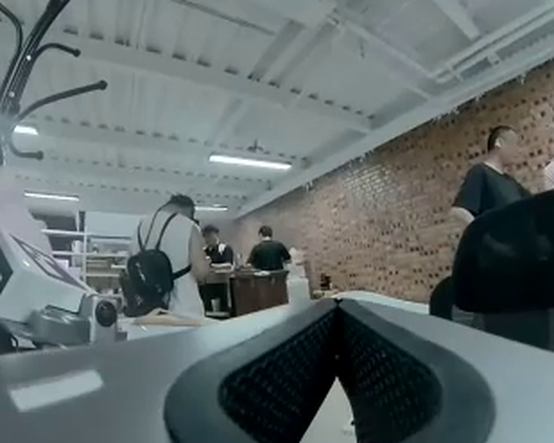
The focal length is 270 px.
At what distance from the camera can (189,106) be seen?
304.4 cm

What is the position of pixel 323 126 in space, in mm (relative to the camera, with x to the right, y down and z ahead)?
(628, -1332, 3590)

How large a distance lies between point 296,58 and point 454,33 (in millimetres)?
1501

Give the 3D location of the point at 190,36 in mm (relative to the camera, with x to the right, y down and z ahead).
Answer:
(-793, -1488, 1951)

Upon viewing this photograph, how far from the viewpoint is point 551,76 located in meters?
1.301

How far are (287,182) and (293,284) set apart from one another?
1.769 meters

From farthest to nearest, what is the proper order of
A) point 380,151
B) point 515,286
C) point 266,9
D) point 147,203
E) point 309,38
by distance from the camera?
point 147,203 > point 380,151 > point 309,38 > point 266,9 > point 515,286

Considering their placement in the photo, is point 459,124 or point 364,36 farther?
point 459,124

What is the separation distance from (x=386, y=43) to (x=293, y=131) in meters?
2.184

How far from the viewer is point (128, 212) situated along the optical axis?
17.303ft

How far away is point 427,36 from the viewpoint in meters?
1.753

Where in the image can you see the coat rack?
(22,74)

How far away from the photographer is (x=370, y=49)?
1.830 meters

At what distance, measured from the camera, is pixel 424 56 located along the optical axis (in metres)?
2.008

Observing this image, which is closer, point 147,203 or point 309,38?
point 309,38

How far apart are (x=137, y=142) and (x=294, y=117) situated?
225.5 centimetres

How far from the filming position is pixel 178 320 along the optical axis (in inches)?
32.81

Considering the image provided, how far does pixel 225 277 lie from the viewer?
2.112 m
